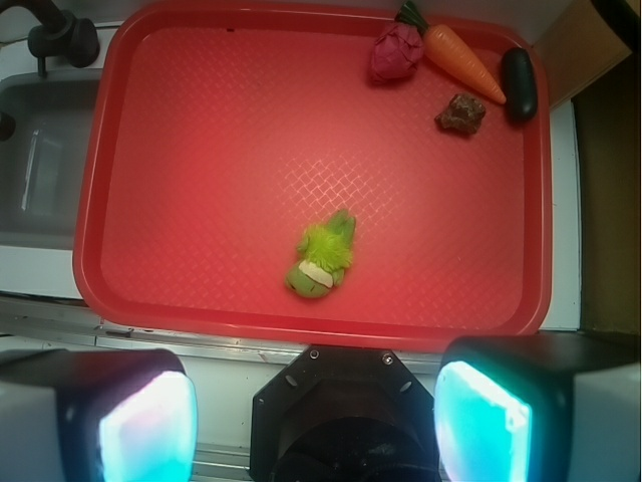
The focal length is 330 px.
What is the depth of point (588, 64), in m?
0.237
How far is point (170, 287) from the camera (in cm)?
29.4
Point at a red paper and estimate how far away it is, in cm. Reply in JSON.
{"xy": [393, 54], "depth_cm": 27.2}
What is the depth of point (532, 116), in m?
0.282
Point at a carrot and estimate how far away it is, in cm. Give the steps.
Location: (460, 58)
Edges: (440, 68), (465, 43)
Apparent size = sqrt((465 - 440)^2 + (68 - 43)^2) = 35 px
Real size ≈ 3.1 cm
Distance = focal length * real size / apparent size = 330 * 3.1 / 35 = 29.2 cm
